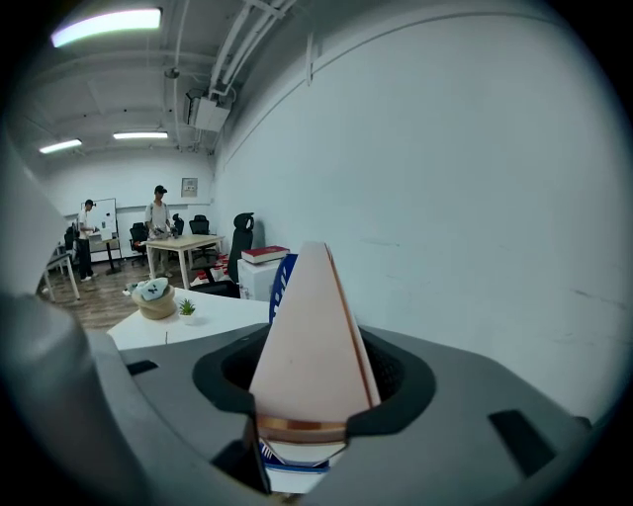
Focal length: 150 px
the holder at (284, 275) depth estimate (millimeters): 242
point (268, 172) depth estimate (millimeters): 1163
point (215, 141) depth estimate (millimeters): 2991
point (279, 152) depth estimate (millimeters): 1014
point (251, 167) depth estimate (millimeters): 1450
point (250, 273) depth estimate (millimeters): 804
camera range gap point (316, 155) over point (267, 315) (millimeters): 189
